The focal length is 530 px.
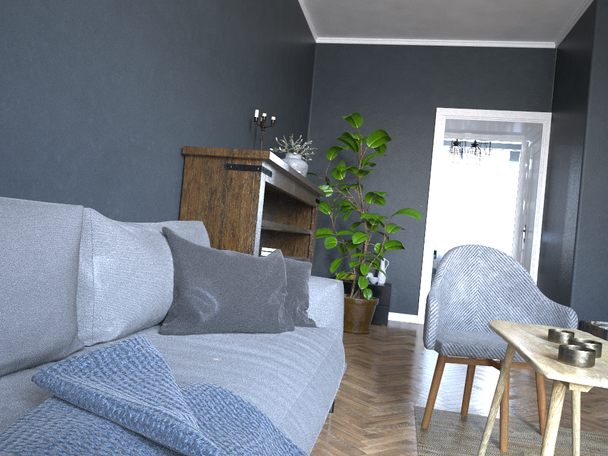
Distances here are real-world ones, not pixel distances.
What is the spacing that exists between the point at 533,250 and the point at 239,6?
3770 millimetres

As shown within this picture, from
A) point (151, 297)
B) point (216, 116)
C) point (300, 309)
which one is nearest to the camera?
point (151, 297)

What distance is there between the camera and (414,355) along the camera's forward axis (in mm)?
3811

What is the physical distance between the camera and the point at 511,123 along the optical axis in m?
5.71

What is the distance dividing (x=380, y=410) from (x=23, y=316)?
5.88 feet

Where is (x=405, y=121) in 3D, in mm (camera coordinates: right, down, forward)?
(1083, -1230, 5633)

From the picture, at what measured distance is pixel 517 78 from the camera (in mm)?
5437

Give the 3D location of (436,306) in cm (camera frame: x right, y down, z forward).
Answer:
(54, 29, 216)

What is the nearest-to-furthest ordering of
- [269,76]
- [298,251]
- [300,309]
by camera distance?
1. [300,309]
2. [269,76]
3. [298,251]

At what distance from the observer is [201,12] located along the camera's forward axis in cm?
275

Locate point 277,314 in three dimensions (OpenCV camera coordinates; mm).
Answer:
(-92, 275, 1840)

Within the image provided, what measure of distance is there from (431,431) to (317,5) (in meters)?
4.14

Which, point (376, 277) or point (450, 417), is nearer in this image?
point (450, 417)

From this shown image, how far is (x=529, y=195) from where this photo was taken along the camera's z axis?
6075mm

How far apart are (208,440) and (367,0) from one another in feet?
15.9

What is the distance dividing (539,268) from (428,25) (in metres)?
2.66

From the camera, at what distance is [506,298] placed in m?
2.45

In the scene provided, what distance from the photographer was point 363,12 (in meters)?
5.07

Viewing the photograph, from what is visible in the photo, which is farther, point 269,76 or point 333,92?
point 333,92

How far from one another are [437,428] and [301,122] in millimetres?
3823

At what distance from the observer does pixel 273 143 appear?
4.42m

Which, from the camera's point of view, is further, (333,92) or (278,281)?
(333,92)

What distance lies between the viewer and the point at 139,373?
941 mm
